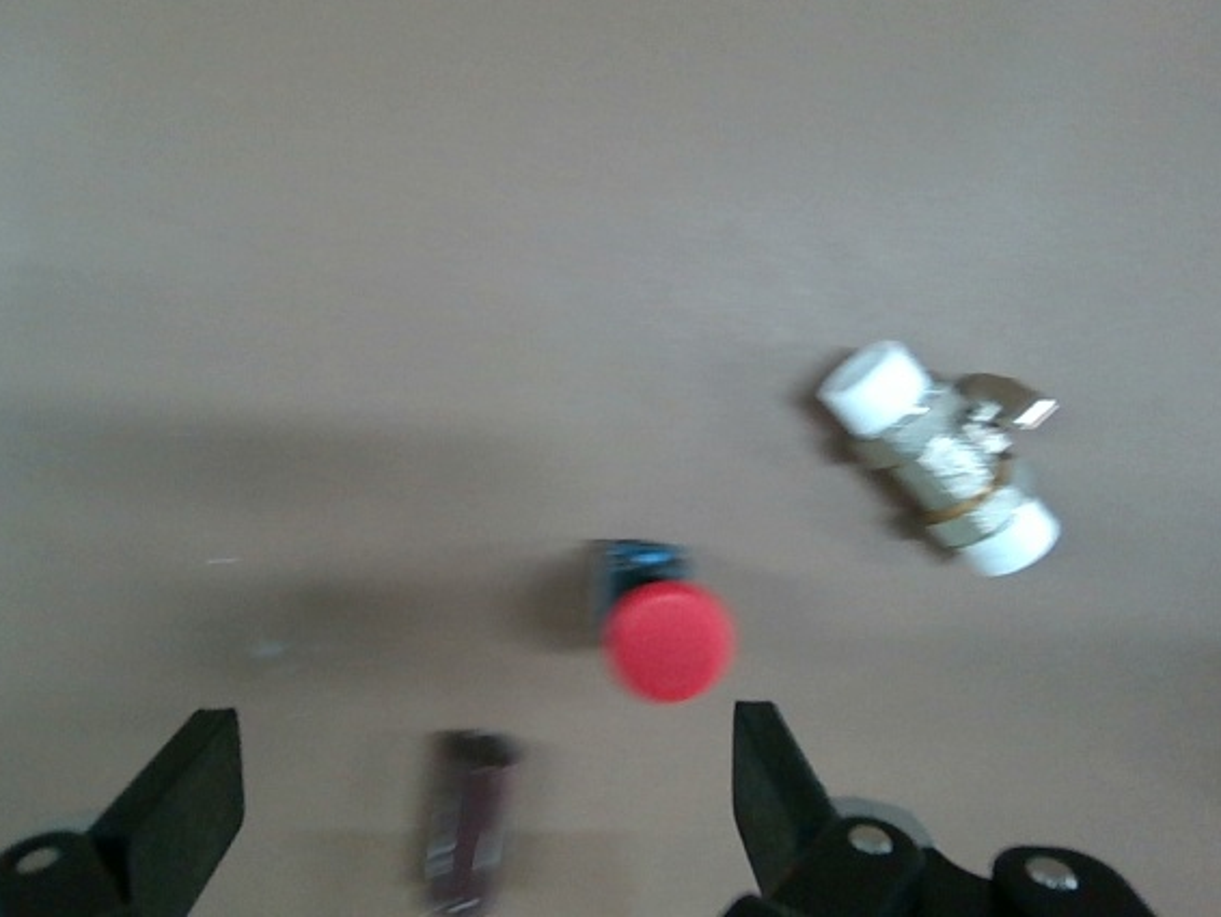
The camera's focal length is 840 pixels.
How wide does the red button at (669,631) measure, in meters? I'd estimate 0.039 m.
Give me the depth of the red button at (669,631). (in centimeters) About 25.9 cm.
